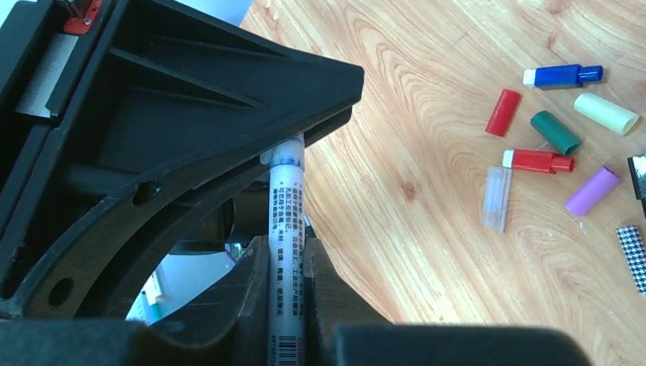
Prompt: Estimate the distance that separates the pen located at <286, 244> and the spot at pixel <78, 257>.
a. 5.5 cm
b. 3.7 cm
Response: a.

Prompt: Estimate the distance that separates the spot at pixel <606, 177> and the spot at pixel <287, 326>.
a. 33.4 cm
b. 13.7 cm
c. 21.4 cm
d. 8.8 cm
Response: c.

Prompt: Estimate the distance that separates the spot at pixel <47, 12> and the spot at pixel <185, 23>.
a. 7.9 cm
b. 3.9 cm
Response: b.

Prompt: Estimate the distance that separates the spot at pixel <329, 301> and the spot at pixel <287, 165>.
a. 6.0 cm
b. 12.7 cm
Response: a.

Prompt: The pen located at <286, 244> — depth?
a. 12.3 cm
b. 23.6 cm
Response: a.

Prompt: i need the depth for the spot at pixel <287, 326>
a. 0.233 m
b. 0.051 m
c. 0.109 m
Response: c.

